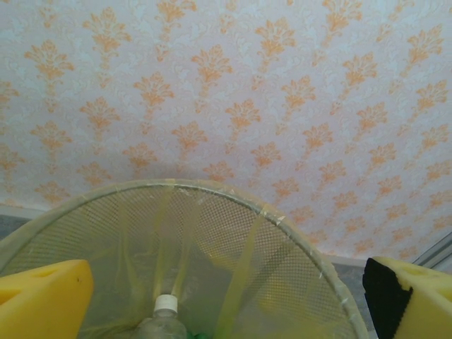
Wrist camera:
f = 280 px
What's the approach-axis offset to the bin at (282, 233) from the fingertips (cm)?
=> The approach-axis offset between the TCP and the bin at (282, 233) is 15.3 centimeters.
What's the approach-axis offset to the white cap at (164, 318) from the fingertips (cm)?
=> The approach-axis offset between the TCP and the white cap at (164, 318) is 16.9 centimeters.
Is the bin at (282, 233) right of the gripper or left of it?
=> In the photo, the bin at (282, 233) is found to the right of the gripper.
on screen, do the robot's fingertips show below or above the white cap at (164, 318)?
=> The robot's fingertips appear above the white cap at (164, 318) in the picture.
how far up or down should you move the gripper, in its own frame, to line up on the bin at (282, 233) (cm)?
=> The up/down move of the end effector in its own frame that lines it up with the bin at (282, 233) is 10.5 centimeters down.
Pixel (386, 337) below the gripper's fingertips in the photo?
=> Yes.
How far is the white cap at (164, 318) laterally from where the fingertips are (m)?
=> Laterally, the white cap at (164, 318) lies away from the gripper tips by 0.080 meters to the left.
